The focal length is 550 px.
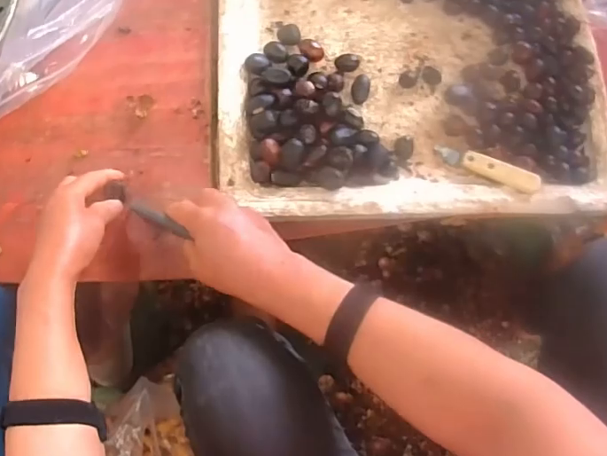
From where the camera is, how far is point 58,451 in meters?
0.34

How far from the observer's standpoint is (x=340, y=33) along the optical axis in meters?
0.59

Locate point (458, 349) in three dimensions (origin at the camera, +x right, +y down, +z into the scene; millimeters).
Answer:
(105, 80, 349)

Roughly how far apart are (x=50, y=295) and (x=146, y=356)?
0.53 metres

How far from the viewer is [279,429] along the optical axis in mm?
399

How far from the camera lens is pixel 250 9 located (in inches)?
22.97

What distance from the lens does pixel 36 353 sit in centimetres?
39.7

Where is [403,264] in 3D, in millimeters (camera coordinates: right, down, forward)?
(171, 61, 924)

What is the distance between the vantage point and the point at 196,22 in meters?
0.58

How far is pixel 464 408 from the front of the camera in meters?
0.34

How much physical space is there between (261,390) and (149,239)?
214 millimetres

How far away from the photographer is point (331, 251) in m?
0.95

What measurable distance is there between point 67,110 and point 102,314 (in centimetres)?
40.4

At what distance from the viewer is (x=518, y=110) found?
0.55 m

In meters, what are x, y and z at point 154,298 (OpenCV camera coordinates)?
(-0.253, 0.121, 0.901)
